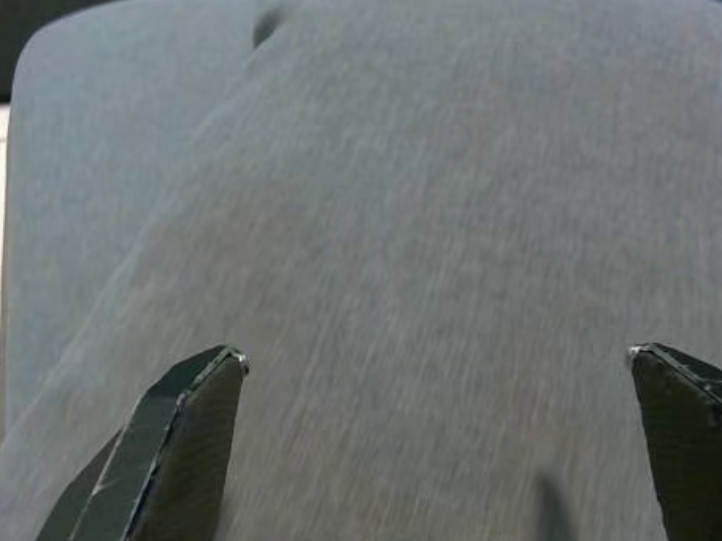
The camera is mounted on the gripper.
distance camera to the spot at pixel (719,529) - 78 millimeters
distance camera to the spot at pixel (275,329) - 173 millimeters
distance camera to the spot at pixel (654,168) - 204 millimeters
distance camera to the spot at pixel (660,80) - 237 millimeters
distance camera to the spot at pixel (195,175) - 236 millimeters
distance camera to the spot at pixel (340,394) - 154 millimeters
